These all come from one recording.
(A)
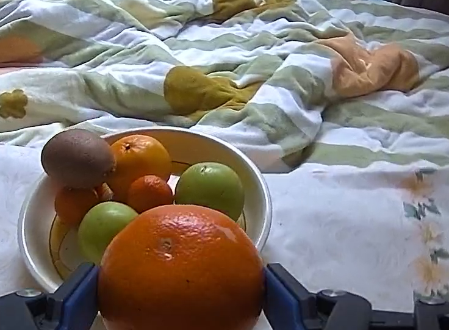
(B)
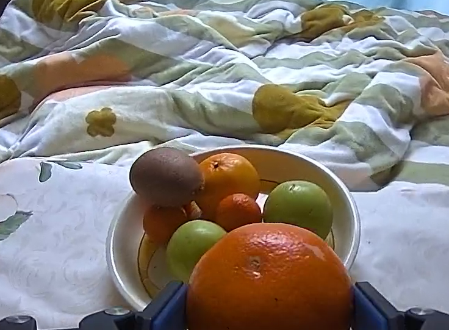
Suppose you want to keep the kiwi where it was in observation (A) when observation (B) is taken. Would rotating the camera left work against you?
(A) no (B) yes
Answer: B
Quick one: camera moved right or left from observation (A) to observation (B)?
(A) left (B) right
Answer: A
